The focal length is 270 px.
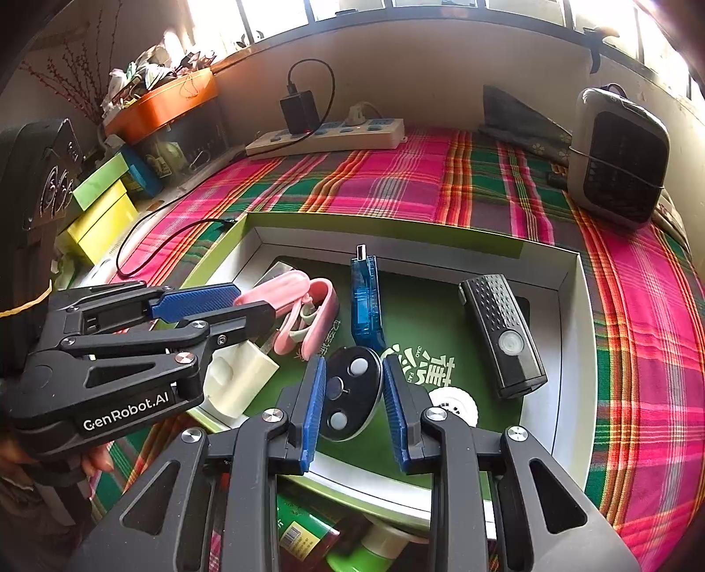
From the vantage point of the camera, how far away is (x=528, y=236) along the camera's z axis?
0.182 meters

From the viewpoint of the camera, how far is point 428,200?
227mm

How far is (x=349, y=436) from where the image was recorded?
0.101 m

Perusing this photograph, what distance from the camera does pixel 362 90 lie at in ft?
1.160

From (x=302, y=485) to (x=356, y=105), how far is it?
439mm

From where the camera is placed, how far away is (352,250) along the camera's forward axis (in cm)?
19.0

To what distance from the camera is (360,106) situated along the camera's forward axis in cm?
33.5

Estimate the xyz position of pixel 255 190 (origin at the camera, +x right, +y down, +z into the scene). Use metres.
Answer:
(-0.119, -0.133, 0.309)

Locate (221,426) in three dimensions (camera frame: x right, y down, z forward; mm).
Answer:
(-72, 73, 127)

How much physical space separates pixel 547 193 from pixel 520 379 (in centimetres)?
23.1

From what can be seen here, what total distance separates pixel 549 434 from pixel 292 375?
14.2 cm

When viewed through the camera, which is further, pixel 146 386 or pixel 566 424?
pixel 566 424

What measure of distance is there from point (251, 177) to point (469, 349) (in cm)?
35.5

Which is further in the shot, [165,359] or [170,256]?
[170,256]

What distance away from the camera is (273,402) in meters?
0.135

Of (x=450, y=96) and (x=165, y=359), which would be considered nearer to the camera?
(x=165, y=359)

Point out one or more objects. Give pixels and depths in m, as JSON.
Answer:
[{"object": "white round cap", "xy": [453, 402], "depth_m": 0.102}, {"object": "black rectangular remote", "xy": [502, 334], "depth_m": 0.112}, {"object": "black oval key fob", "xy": [350, 396], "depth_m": 0.110}, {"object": "blue USB stick", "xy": [365, 304], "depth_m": 0.139}]

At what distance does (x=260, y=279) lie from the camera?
199 mm
